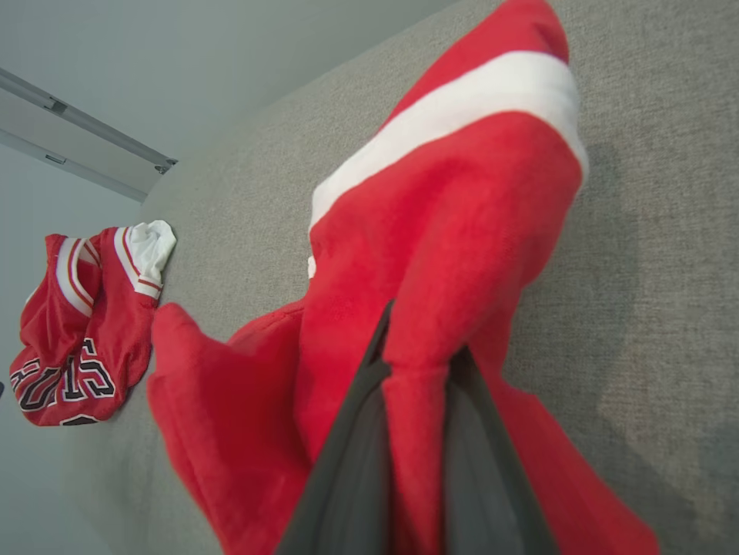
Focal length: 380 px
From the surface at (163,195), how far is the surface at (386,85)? 35.0 centimeters
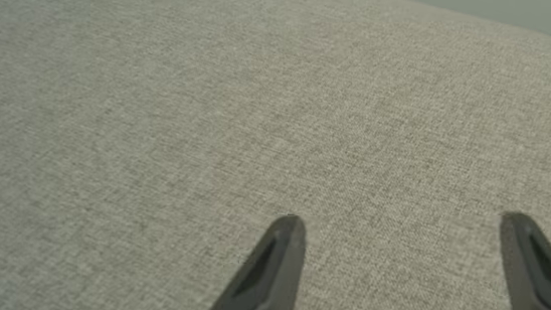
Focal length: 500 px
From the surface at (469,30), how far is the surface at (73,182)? 18.8 centimeters
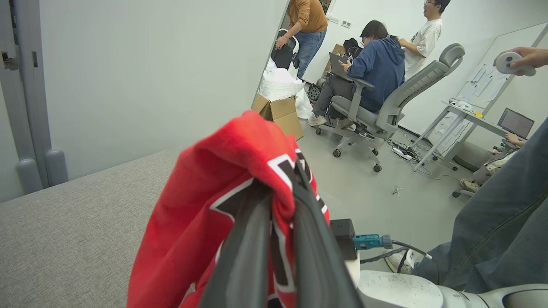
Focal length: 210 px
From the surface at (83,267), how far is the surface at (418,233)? 146.6 centimeters
